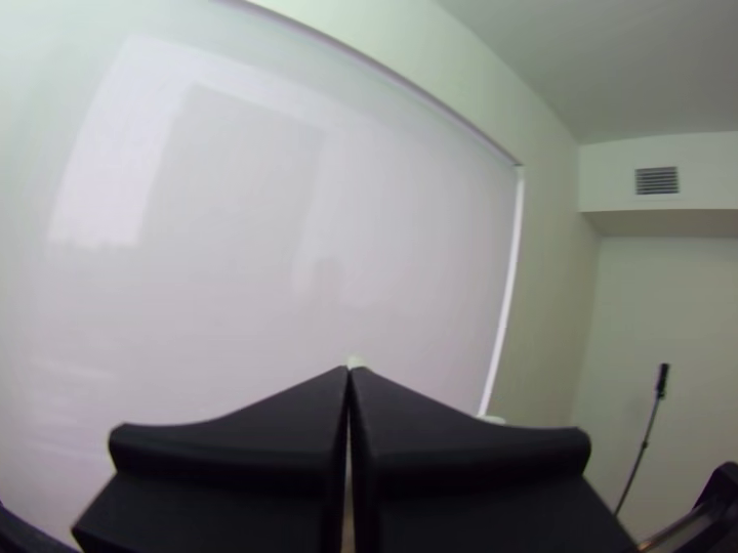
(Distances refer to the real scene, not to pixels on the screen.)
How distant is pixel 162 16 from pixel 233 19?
0.162 metres

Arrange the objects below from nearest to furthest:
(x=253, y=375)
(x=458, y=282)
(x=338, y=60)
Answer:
(x=253, y=375)
(x=338, y=60)
(x=458, y=282)

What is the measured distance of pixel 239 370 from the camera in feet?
2.039

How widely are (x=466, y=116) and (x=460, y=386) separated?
85.4cm

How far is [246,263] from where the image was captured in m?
0.631

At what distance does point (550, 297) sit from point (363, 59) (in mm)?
1193

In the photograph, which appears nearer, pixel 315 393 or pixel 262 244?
pixel 315 393

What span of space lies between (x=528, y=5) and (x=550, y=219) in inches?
35.41

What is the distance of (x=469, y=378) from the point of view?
1.018m

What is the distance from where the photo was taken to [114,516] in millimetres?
27

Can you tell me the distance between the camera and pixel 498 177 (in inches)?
43.60

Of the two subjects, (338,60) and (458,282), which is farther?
(458,282)

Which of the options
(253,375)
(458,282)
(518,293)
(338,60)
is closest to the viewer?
(253,375)

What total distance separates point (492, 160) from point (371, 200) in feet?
1.789

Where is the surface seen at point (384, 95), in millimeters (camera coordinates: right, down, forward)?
(46, -464, 825)

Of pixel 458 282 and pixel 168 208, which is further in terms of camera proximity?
pixel 458 282

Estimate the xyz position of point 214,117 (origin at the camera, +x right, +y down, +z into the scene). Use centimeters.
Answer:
(-29.2, -30.9, 58.5)

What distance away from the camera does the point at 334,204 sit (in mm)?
742

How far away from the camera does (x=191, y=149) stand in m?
0.562

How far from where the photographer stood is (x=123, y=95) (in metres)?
0.473

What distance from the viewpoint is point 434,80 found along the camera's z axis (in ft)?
3.163

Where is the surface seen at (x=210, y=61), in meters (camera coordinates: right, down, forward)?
(-0.313, -0.439, 0.569)

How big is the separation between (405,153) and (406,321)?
422mm
